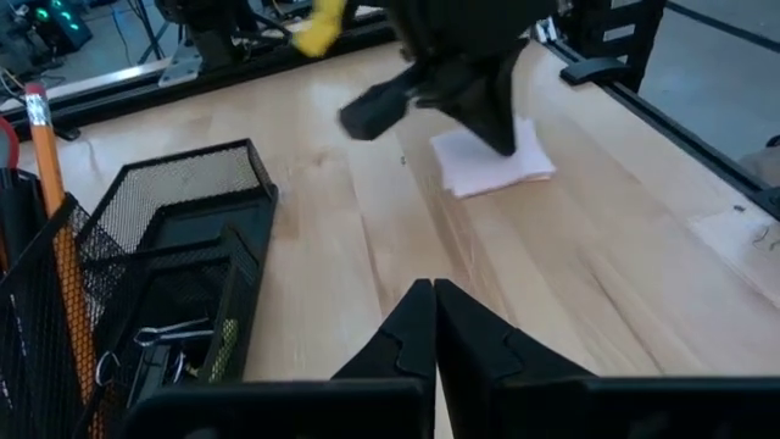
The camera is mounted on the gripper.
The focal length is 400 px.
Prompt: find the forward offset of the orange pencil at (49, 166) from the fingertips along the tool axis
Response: 85 millimeters forward.

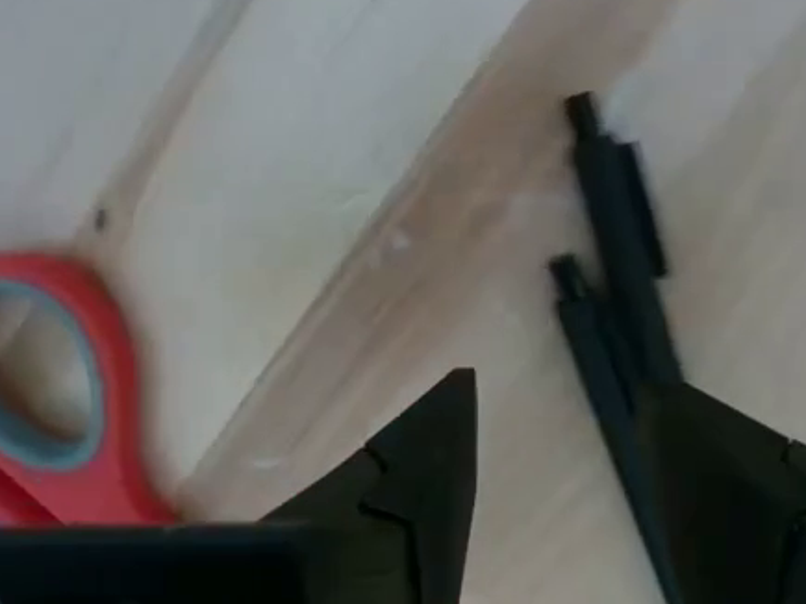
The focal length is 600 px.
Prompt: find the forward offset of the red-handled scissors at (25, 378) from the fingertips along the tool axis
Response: 19 millimeters forward.

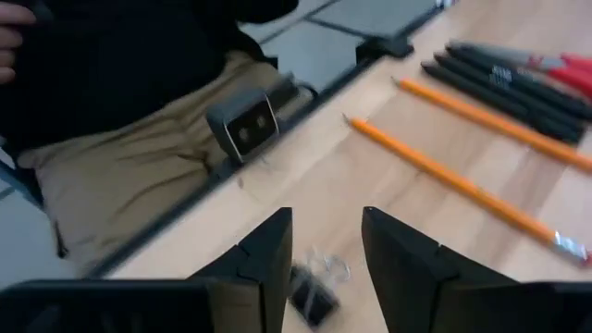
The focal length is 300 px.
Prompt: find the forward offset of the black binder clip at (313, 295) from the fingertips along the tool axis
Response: 34 millimeters forward.

